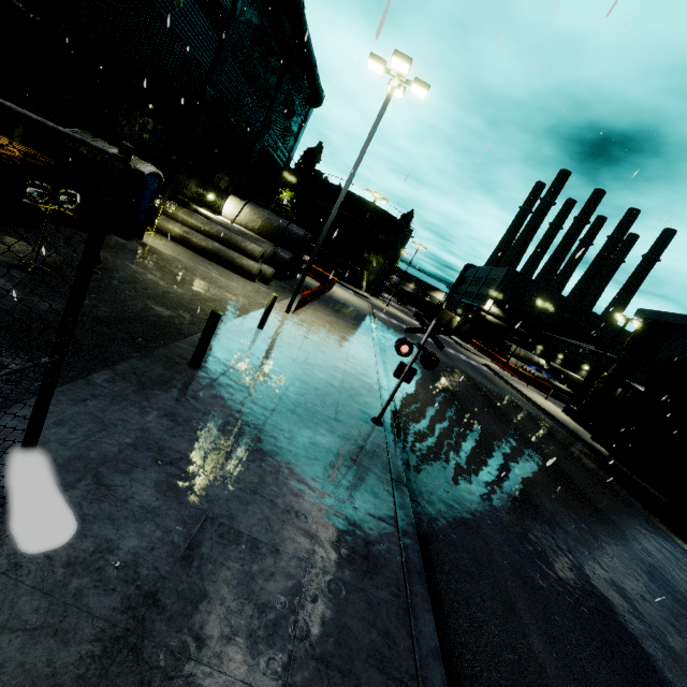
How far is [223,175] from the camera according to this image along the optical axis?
2288cm

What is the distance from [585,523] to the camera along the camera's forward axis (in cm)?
974

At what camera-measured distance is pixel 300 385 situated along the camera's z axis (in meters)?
8.23

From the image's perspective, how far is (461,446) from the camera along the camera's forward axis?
10.7 meters

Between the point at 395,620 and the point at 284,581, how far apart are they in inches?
51.0

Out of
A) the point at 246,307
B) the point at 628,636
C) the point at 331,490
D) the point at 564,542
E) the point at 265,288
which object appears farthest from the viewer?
the point at 265,288

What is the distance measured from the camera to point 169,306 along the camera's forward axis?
9.27 meters

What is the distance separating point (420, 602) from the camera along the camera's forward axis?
4.03 m

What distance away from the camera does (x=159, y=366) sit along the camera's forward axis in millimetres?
6035

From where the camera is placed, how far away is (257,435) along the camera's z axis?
5562 mm

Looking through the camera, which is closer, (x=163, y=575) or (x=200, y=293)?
(x=163, y=575)

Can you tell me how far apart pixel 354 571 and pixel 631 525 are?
12.7 meters

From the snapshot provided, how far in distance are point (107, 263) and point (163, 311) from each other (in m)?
3.06

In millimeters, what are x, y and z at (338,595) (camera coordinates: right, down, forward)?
(-51, 2668, 3641)

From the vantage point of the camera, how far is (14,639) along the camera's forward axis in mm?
2230

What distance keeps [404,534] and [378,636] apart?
66.3 inches

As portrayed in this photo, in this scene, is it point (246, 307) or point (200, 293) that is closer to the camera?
point (200, 293)

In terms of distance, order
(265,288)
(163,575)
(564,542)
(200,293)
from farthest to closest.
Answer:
(265,288)
(200,293)
(564,542)
(163,575)

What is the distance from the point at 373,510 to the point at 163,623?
3.16 metres

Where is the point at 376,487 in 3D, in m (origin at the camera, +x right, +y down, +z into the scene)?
(0.55, 2.45, 5.82)

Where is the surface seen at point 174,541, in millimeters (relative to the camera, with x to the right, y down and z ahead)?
(-1635, 1915, 3322)

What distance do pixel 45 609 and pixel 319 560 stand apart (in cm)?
244

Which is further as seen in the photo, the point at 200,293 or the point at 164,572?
the point at 200,293
